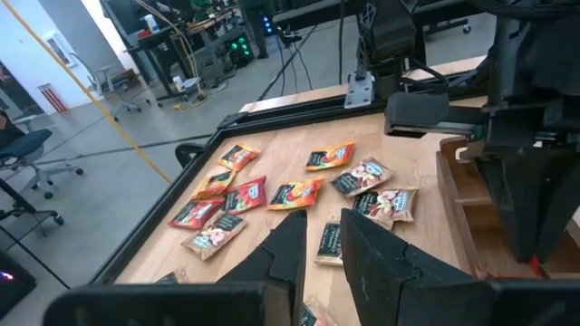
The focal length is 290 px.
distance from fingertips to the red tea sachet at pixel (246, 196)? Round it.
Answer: 35 cm
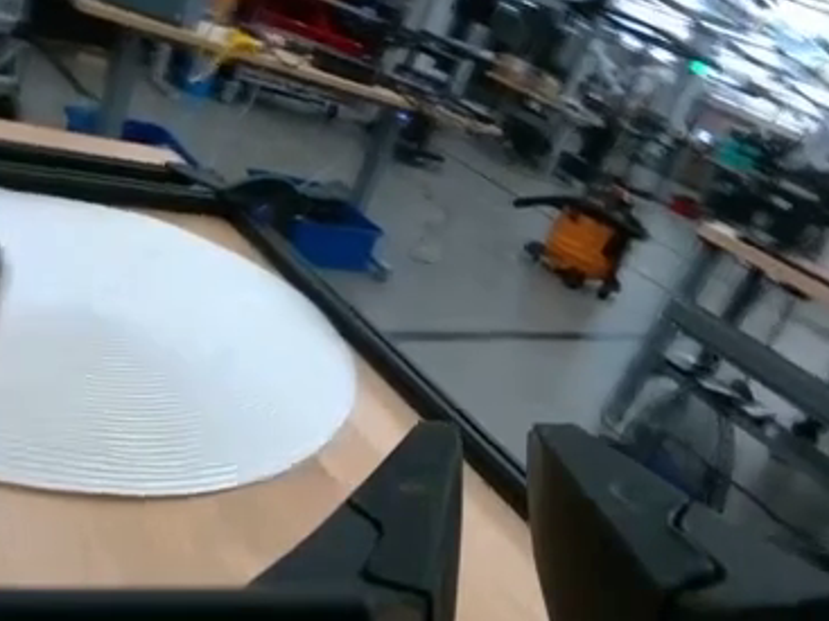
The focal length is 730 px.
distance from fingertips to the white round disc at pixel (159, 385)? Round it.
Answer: 38 cm
